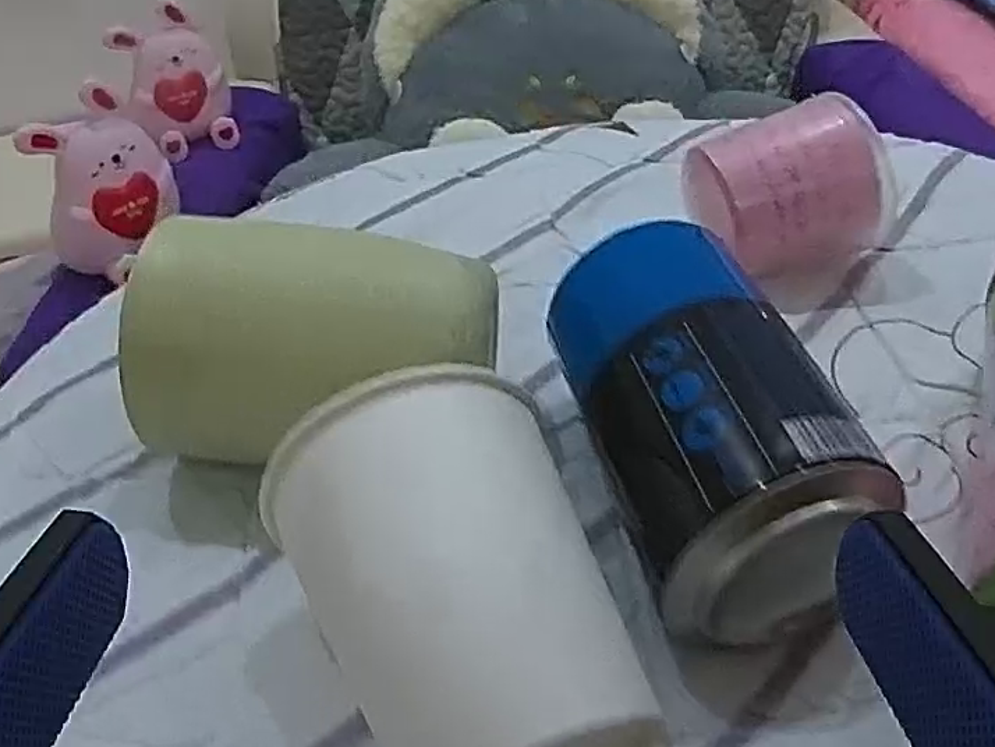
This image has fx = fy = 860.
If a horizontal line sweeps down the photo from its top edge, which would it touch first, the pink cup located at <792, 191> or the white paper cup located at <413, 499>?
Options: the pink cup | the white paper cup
the pink cup
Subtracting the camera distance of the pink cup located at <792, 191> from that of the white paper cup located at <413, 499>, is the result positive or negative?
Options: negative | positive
negative
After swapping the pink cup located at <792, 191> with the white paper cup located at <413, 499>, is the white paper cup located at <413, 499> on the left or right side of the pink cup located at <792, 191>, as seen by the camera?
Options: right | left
right
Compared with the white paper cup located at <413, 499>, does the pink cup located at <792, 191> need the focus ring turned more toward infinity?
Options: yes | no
yes
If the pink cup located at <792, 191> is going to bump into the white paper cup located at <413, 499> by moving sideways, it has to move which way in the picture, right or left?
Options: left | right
left
